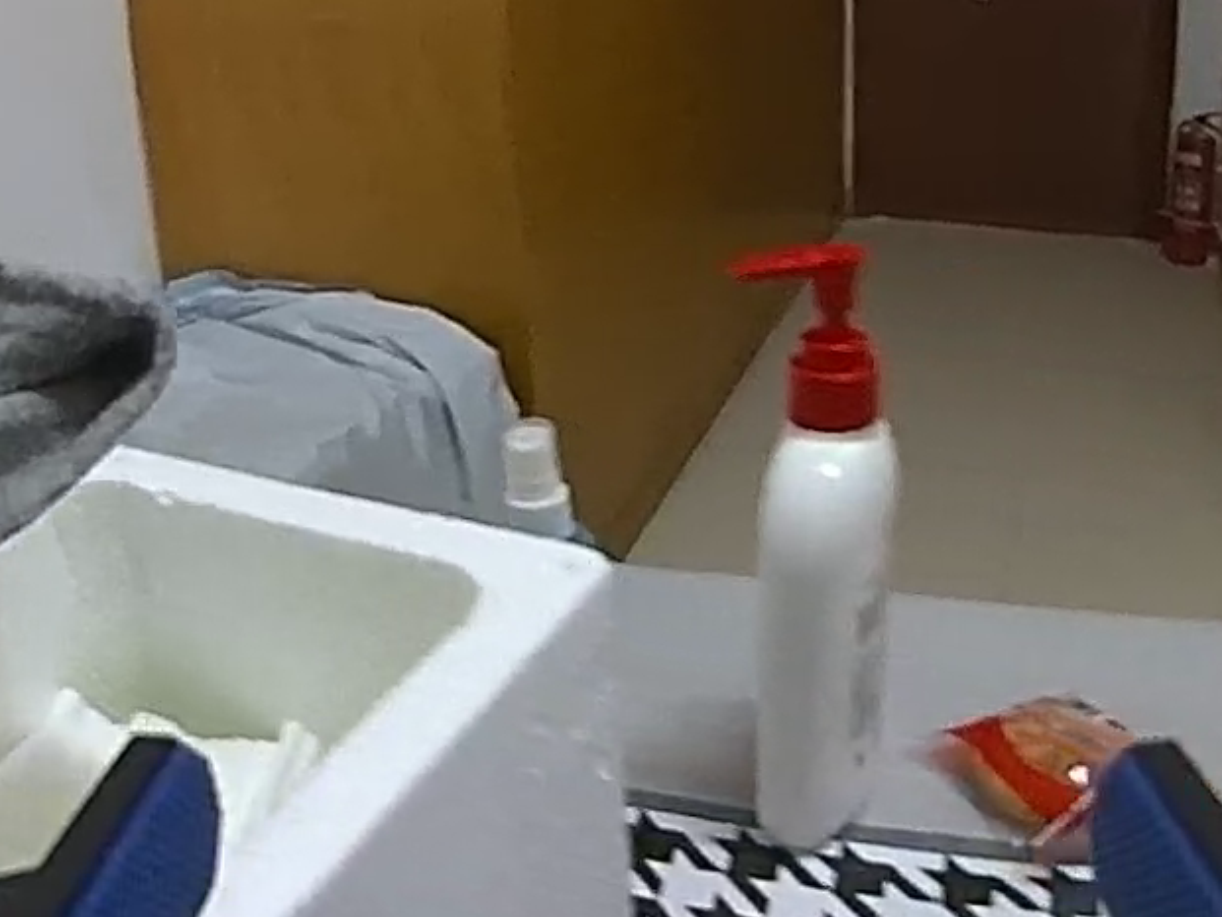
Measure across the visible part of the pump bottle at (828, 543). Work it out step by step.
Real span ≈ 4.1 cm
Opposite edges: (755, 546), (891, 541)
Span in the image = √((891 - 755)² + (546 - 541)²) = 136 px
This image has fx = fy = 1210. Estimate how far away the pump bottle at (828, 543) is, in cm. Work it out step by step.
Distance = focal length × real span / span in the image = 1210 × 4.1 / 136 = 36.5 cm
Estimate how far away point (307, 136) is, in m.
1.510
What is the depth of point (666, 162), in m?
2.005
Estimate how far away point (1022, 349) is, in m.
2.836
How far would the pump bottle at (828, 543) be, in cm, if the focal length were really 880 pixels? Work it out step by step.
Distance = focal length × real span / span in the image = 880 × 4.1 / 136 = 26.5 cm
